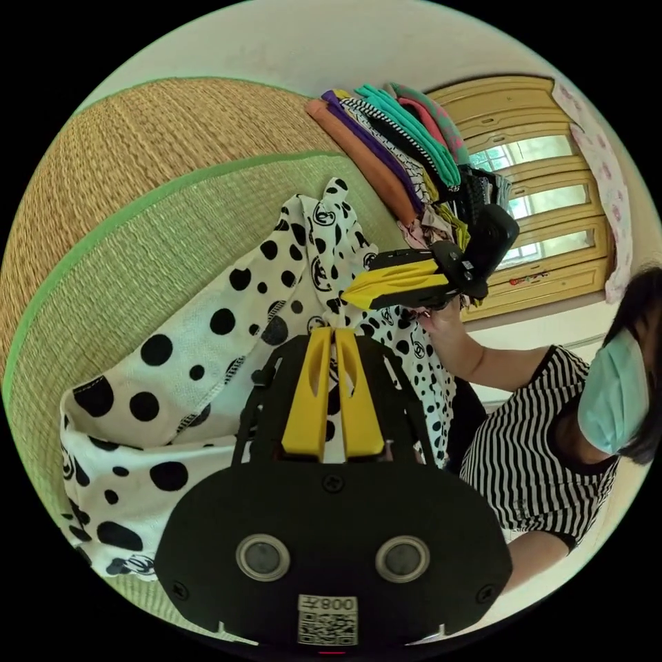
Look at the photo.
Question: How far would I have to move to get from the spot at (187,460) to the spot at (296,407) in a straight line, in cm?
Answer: 11.2 centimeters

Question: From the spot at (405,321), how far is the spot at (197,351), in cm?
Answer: 40.2 centimeters

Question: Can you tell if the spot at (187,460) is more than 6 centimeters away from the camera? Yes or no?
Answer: yes

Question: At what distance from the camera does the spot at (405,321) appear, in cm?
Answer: 42.3 centimeters

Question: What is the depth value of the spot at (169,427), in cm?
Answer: 10.2 centimeters

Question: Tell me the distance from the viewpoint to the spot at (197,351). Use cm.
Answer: 13.0 centimeters

